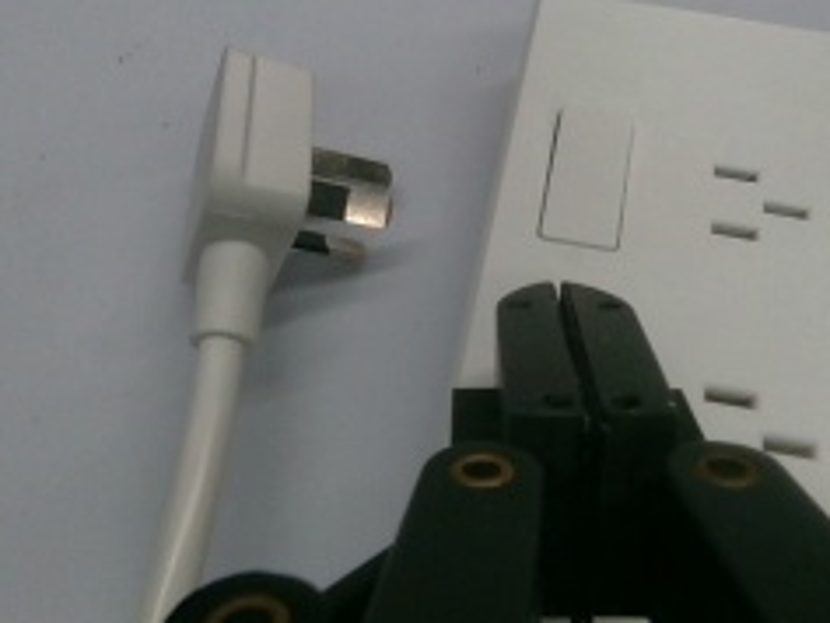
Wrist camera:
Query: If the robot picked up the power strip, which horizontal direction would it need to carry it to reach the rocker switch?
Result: left
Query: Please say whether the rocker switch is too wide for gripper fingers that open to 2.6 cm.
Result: no
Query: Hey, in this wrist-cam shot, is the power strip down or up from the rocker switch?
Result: down
